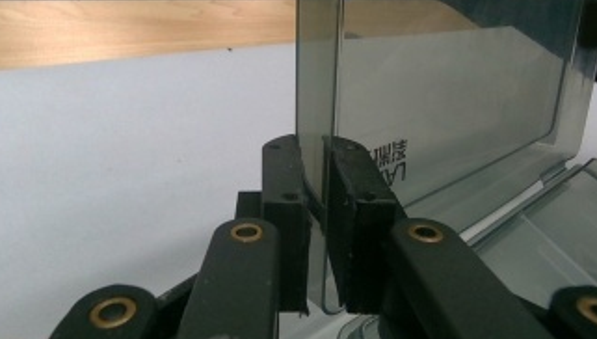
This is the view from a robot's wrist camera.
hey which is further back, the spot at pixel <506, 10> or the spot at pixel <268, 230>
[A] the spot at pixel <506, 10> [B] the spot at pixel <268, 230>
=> A
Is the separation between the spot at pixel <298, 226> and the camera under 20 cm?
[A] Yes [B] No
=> A
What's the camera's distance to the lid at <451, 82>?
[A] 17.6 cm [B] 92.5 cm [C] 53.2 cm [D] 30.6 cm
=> A
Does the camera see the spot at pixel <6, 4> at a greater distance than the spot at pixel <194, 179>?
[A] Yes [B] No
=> A
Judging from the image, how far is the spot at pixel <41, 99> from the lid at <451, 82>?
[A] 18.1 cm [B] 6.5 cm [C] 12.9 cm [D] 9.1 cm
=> A
